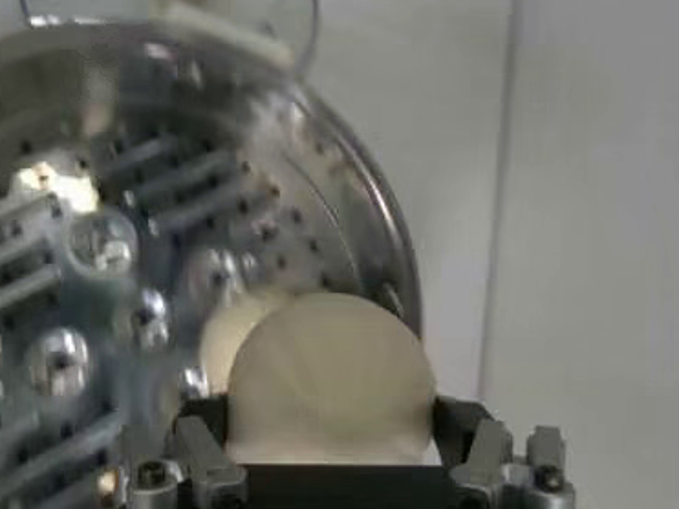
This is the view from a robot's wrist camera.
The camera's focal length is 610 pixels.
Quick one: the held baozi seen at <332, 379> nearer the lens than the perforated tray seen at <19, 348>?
Yes.
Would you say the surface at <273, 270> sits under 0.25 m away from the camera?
No.
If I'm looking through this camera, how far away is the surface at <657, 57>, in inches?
19.3 in.
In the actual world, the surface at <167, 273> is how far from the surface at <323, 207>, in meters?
0.110 m.
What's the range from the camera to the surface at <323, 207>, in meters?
0.403 m.
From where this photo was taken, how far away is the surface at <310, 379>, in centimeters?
22.7 cm.
